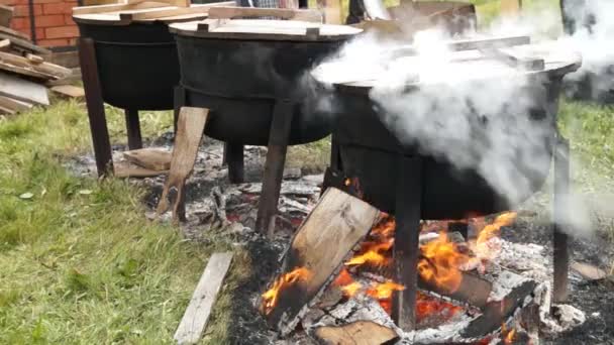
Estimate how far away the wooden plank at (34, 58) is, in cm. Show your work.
Opposite edges: (25, 55), (43, 61)
Actual span ≈ 22.1 cm
Span in the image = √((43 − 25)² + (61 − 55)²) = 19 px
Focal length ≈ 760 px
Depth = focal length × actual span / span in the image = 760 × 22.1 / 19 = 884.0 cm
